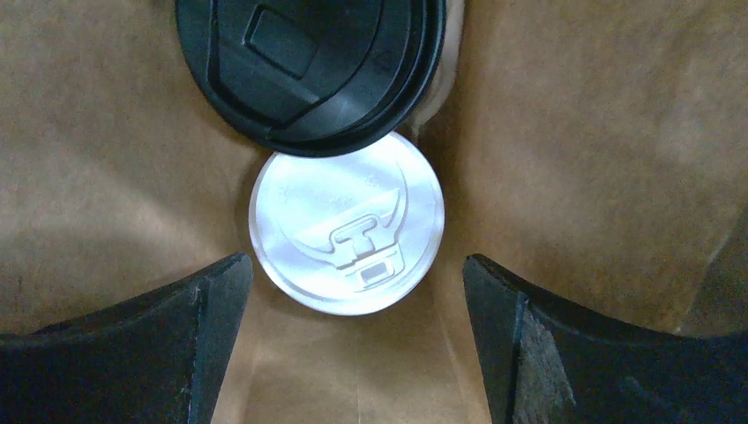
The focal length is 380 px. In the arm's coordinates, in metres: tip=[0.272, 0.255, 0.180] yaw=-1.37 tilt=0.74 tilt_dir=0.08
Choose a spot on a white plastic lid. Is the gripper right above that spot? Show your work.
White plastic lid: pixel (347, 211)
Where the gripper would land: (348, 240)
Gap right in the picture ~ 0.000 m
Gap up in the picture ~ 0.014 m
Picture right, in the arm's axes = (cos(yaw), sin(yaw)) = (cos(-1.37), sin(-1.37)) = (0.199, -0.980)
Picture up, in the arm's axes = (-sin(yaw), cos(yaw)) = (0.980, 0.199)
Move = gap right * picture right + gap up * picture up = 0.000 * (0.199, -0.980) + 0.014 * (0.980, 0.199) = (0.014, 0.003) m
New position = tip + move = (0.272, 0.255) + (0.014, 0.003) = (0.286, 0.258) m
Distance to move = sqrt(0.014**2 + 0.003**2) = 0.014 m
Lined up (within 0.02 m)? 0.014 < 0.02, so yes
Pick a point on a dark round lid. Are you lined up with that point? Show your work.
Dark round lid: pixel (271, 57)
Where the gripper would land: (348, 240)
Gap right in the picture ~ -0.032 m
Gap up in the picture ~ 0.080 m
Picture right, in the arm's axes = (cos(yaw), sin(yaw)) = (cos(-1.37), sin(-1.37)) = (0.199, -0.980)
Picture up, in the arm's axes = (-sin(yaw), cos(yaw)) = (0.980, 0.199)
Move = gap right * picture right + gap up * picture up = -0.032 * (0.199, -0.980) + 0.080 * (0.980, 0.199) = (0.072, 0.047) m
New position = tip + move = (0.272, 0.255) + (0.072, 0.047) = (0.344, 0.302) m
Distance to move = sqrt(0.072**2 + 0.047**2) = 0.086 m
Lined up (within 0.02 m)? 0.086 >= 0.02, so no
